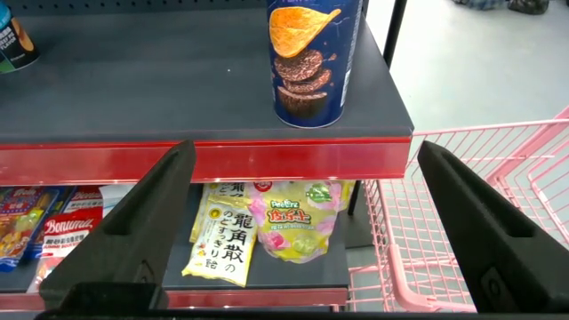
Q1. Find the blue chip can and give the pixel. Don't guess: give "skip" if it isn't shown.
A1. (x=310, y=61)

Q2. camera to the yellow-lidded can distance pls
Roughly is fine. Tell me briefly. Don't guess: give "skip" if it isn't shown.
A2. skip

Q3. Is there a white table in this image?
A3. No

